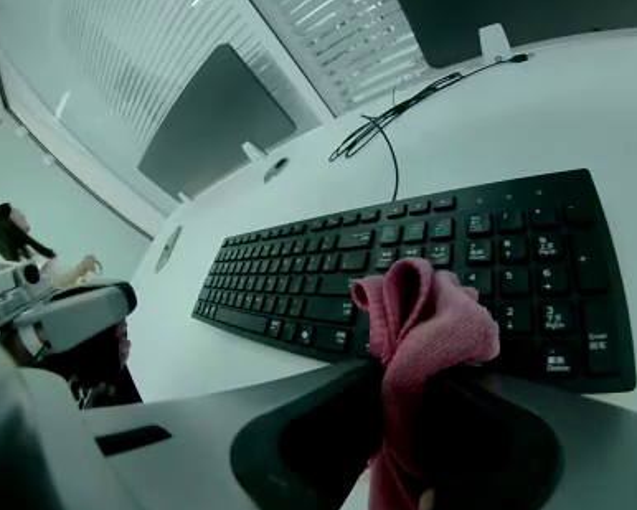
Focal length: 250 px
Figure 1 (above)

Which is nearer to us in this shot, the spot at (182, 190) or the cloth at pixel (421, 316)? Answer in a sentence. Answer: It's the cloth at pixel (421, 316).
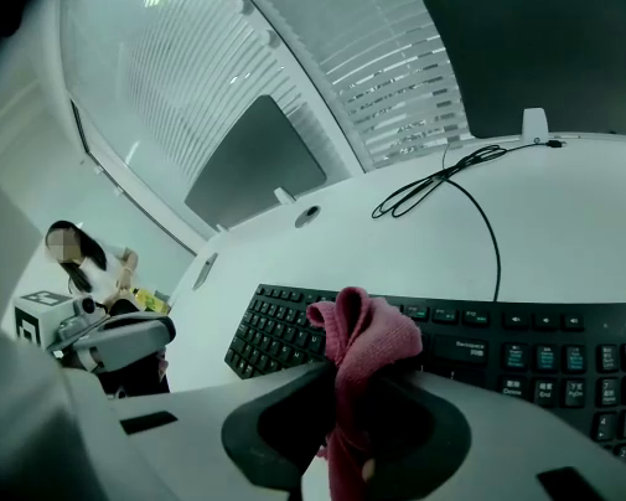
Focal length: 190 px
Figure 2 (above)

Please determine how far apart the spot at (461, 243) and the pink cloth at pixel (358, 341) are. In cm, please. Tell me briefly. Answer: About 14.3 centimetres.
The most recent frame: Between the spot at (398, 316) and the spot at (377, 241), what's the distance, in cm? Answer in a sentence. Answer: They're about 14.8 centimetres apart.
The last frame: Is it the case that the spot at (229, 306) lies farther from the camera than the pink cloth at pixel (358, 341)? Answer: yes
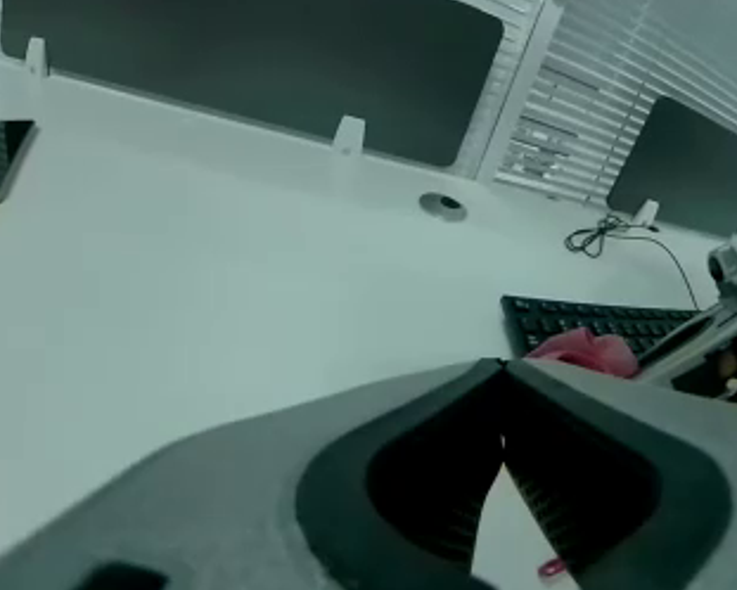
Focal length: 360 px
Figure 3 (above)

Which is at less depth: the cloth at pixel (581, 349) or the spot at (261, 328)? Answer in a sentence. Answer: That would be the cloth at pixel (581, 349).
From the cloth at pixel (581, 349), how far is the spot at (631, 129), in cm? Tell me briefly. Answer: Roughly 53.9 centimetres.
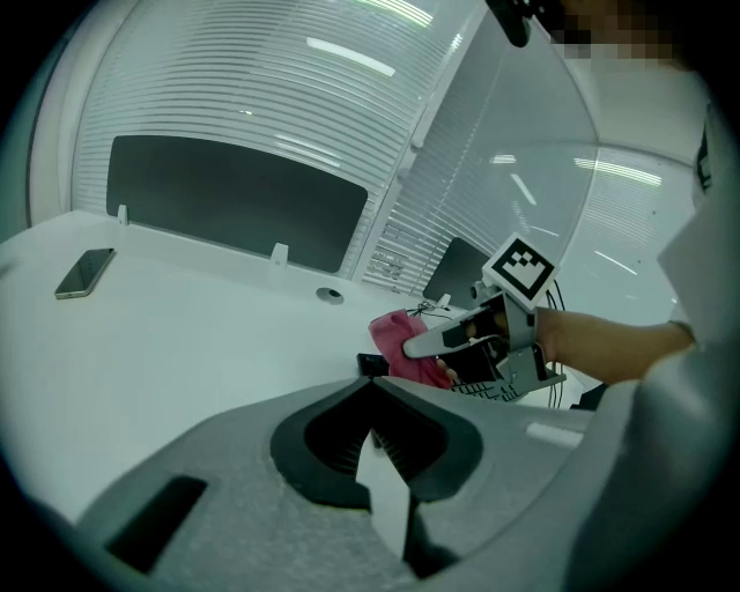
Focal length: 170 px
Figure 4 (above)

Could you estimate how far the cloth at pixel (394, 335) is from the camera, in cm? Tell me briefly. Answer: About 20.9 centimetres.
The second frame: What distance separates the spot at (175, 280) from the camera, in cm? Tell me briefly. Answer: Roughly 181.2 centimetres from the viewpoint.
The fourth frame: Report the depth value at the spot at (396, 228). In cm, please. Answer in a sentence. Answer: I'd say 49.9 centimetres.
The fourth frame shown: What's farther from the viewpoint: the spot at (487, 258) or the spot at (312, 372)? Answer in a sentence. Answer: The spot at (487, 258) is the farther one.
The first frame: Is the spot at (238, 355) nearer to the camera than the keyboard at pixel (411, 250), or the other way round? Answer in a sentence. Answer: The keyboard at pixel (411, 250) is the nearer one.
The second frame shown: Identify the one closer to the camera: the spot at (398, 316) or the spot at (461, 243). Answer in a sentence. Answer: The nearer one is the spot at (398, 316).
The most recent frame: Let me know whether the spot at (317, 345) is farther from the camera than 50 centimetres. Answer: no
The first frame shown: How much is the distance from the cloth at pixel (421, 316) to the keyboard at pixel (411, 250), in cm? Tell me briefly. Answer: Around 6.7 centimetres.
